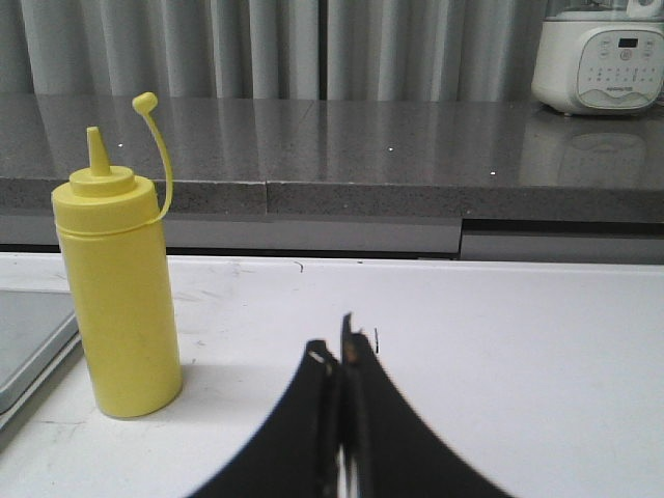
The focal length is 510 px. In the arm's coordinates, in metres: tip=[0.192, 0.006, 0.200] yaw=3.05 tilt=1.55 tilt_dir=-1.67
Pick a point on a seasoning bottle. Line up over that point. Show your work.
Seasoning bottle: pixel (119, 292)
Where the gripper would land: below the image
Offset right in the image: about -0.138 m
Offset up in the image: about 0.193 m
Image right, in the arm's axes = (cos(yaw), sin(yaw)) = (cos(3.05), sin(3.05)) = (-0.996, 0.091)
Image up, in the arm's axes = (-sin(yaw), cos(yaw)) = (-0.091, -0.996)
Move = offset right * image right + offset up * image up = -0.138 * (-0.996, 0.091) + 0.193 * (-0.091, -0.996) = (0.120, -0.205) m
Target = tip + move = (0.192, 0.006) + (0.120, -0.205) = (0.312, -0.199) m
Length of the move = sqrt(0.120^2 + (-0.205)^2) = 0.238 m
Lined up to begin with (within 0.02 m)? 0.238 >= 0.02, so no
